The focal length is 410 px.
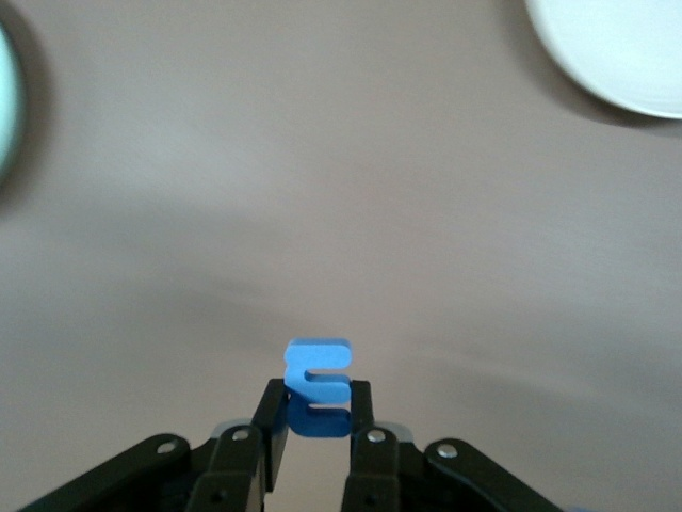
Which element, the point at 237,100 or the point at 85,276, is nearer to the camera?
the point at 237,100

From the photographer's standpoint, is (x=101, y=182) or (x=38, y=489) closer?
(x=101, y=182)

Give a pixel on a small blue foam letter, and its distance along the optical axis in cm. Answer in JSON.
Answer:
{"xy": [319, 383], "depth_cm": 14.5}

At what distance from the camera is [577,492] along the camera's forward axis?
0.294m

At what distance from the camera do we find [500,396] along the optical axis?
29.5 cm

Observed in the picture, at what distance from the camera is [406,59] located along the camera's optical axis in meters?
0.288

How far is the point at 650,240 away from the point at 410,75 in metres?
0.199

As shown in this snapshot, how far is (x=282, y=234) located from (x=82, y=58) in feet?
0.669

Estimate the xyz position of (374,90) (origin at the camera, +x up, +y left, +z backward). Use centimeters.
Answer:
(12.0, -2.1, -29.1)

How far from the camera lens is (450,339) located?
0.972 feet

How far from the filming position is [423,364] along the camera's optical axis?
0.299 meters

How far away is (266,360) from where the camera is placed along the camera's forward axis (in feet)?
1.020

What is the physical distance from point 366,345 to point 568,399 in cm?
14.8

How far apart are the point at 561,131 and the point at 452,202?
8.7 centimetres

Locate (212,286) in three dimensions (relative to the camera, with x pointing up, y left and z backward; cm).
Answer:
(-1.9, 9.9, -31.1)

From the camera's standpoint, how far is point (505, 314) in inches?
11.47

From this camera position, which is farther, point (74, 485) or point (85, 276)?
point (85, 276)

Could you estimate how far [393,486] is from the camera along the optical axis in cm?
9.0
